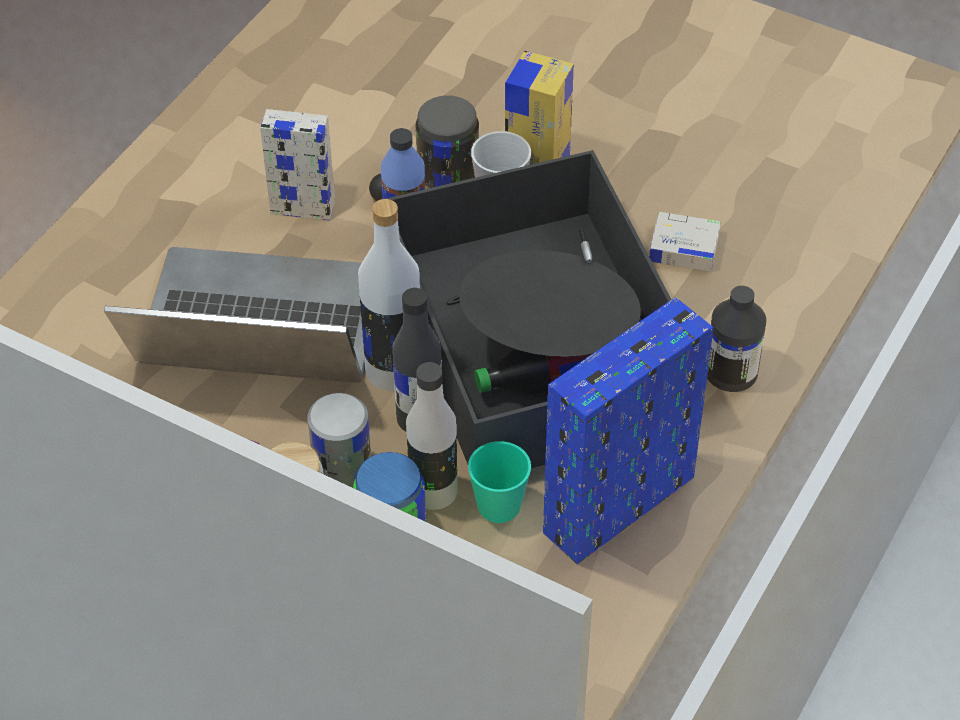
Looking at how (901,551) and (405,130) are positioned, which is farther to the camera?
(901,551)

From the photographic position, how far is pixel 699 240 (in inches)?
107.51

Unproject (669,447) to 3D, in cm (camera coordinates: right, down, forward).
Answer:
(22.8, 10.5, 239.8)

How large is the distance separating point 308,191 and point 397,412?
391mm

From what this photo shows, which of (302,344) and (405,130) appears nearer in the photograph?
(302,344)

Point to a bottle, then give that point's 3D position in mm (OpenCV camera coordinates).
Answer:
(736, 341), at (323, -23, 2516)

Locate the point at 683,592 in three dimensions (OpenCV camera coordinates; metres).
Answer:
(0.244, 0.279, 2.393)

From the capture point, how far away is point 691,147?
2.89 m

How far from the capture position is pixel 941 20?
404.7 cm

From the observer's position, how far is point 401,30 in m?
3.06

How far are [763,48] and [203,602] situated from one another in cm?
127.0

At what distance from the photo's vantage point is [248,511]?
2123 mm

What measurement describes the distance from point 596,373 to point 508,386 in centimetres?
32.9

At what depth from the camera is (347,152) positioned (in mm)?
2883

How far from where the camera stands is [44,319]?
267.8 centimetres

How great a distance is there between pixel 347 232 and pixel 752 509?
900 mm

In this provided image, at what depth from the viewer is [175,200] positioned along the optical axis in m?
2.82
